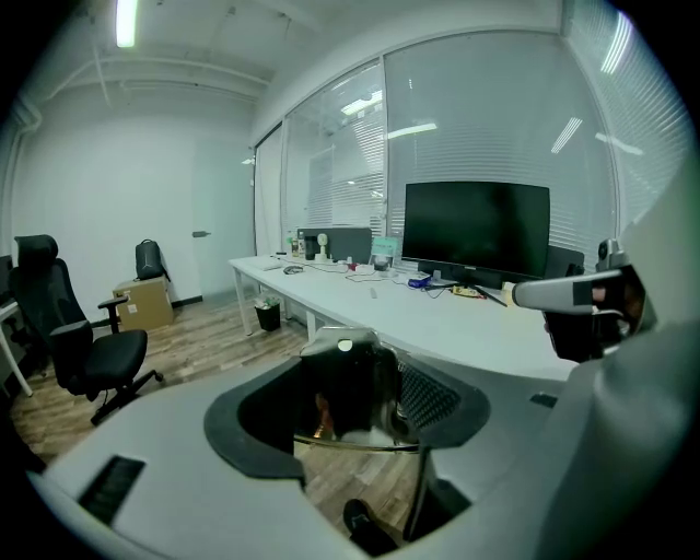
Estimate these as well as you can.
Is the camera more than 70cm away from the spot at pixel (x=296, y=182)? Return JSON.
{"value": true}
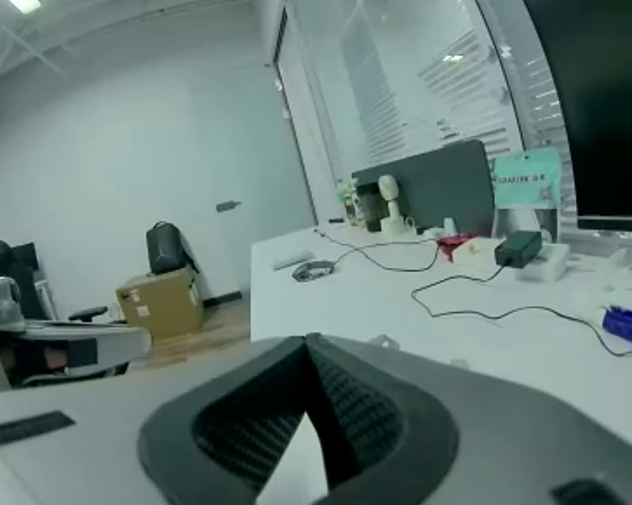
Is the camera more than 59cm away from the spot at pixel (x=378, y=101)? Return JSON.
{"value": true}
